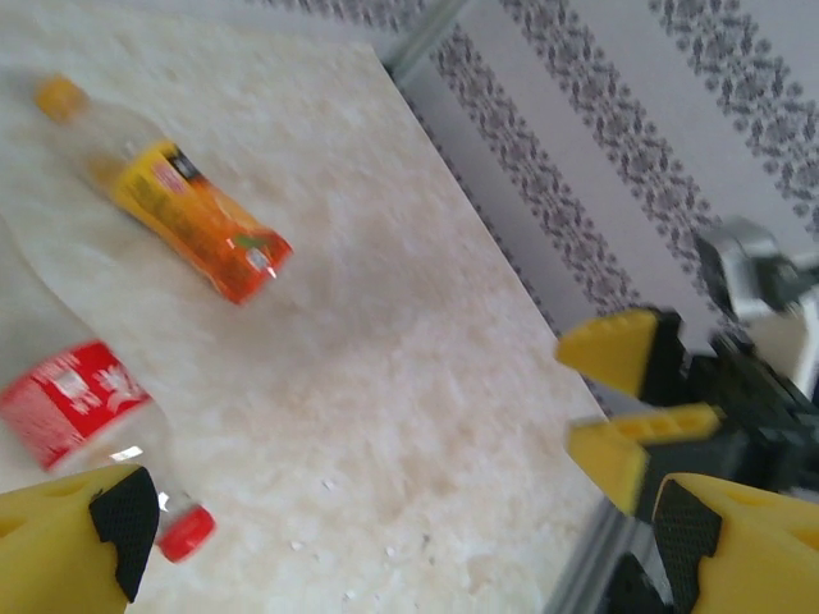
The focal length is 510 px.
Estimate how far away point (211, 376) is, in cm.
36.9
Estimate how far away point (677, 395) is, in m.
0.311
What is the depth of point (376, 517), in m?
0.401
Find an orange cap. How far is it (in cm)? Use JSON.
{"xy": [60, 99], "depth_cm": 34.3}
